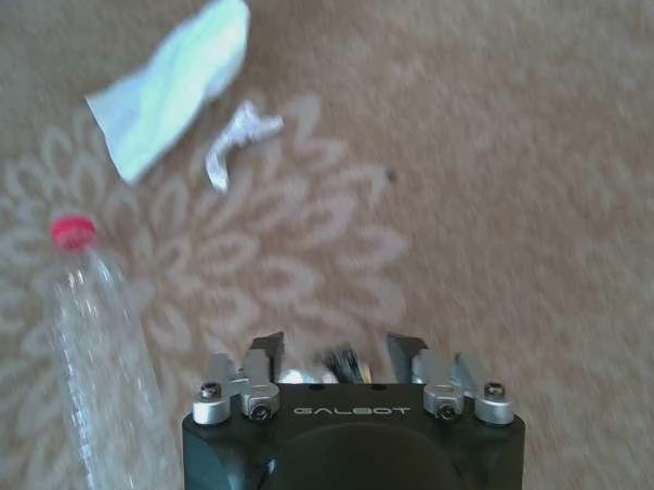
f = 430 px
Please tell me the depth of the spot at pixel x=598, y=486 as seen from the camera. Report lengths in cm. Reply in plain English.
The camera is 25.7 cm from the spot at pixel x=598, y=486.
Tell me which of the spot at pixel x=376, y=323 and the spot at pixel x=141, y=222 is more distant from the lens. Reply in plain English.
The spot at pixel x=141, y=222 is further.
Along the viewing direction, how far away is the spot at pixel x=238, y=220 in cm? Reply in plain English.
The spot at pixel x=238, y=220 sits about 35.5 cm away.
